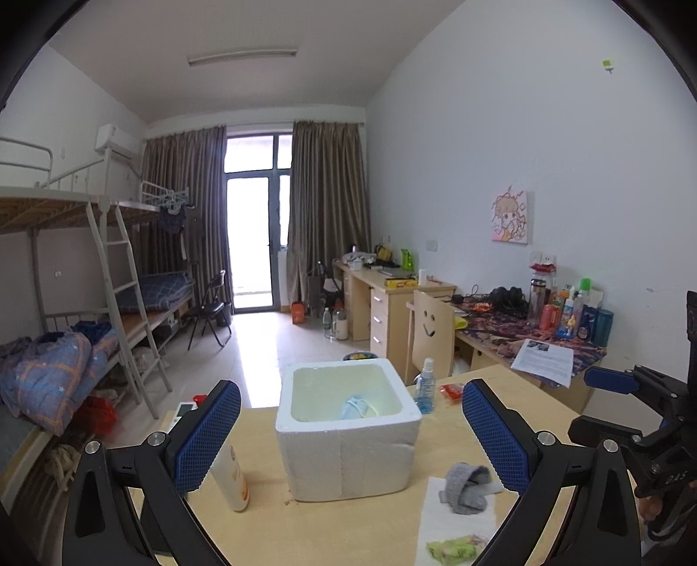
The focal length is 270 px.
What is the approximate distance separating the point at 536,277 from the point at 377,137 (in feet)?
9.645

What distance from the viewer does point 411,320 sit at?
1467mm

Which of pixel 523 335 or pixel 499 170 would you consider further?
pixel 499 170

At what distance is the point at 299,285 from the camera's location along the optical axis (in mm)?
3652

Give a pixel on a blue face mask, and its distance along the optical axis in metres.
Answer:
(355, 407), 0.438 metres

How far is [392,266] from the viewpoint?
2876mm

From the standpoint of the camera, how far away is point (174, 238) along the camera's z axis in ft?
9.965

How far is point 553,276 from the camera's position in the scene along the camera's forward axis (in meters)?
1.034

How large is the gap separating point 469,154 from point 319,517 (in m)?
2.018

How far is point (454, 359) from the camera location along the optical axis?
110.4cm

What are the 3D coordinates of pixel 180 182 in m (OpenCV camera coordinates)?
(-2.334, -1.655, 2.868)

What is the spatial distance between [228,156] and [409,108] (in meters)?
2.550

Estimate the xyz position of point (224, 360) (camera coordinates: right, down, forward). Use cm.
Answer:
(-118.6, 54.2, 229.0)

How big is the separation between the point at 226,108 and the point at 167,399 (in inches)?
147.80

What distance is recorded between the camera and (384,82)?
100.77 inches

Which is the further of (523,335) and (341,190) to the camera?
(341,190)

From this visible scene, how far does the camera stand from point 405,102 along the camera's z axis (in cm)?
221.1
